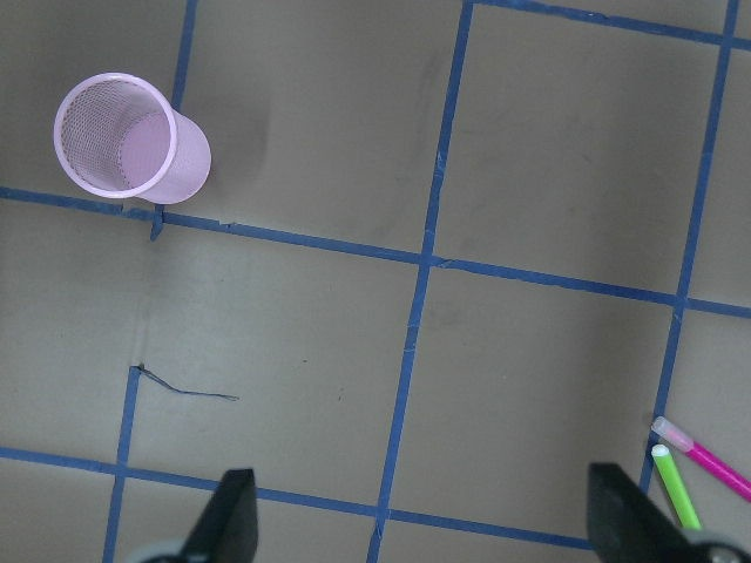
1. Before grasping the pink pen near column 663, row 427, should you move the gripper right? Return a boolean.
True
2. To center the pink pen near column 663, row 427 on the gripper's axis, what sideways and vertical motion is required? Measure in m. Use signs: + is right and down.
[0.248, 0.113]
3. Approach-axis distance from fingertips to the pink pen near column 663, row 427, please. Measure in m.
0.328
